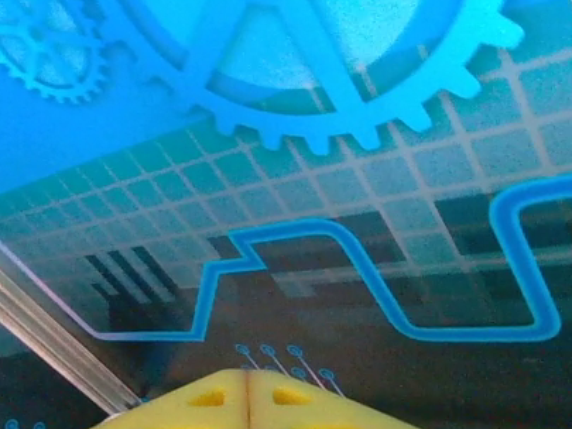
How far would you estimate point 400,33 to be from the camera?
0.994 feet

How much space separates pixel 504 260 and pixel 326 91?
0.562 ft

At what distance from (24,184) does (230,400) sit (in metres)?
0.548

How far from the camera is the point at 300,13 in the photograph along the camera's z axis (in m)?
0.315

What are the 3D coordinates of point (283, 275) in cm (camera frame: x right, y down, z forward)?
(-0.3, 5.5, 50.1)

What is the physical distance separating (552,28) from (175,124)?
257 millimetres

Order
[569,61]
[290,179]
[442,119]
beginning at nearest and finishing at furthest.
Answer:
[569,61] < [442,119] < [290,179]

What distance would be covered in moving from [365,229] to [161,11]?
21.1 cm

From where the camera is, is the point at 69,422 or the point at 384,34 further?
the point at 69,422

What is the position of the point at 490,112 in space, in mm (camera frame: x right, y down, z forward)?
(115, -58, 318)

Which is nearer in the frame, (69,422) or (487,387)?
(487,387)

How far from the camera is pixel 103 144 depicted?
464 mm

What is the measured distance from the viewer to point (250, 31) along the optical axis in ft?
1.100

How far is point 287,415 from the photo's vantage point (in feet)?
0.244

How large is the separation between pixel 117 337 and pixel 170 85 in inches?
18.23

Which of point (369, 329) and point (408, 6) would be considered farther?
point (369, 329)

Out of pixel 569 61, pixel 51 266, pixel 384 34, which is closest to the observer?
pixel 569 61

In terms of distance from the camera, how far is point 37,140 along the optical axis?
494 mm

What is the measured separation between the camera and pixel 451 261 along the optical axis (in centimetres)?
41.1

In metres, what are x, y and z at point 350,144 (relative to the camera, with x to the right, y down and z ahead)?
(0.042, -0.046, 0.370)

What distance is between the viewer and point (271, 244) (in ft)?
1.562

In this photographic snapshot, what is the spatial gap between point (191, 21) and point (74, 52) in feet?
0.368

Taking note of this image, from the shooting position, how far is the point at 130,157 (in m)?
0.461
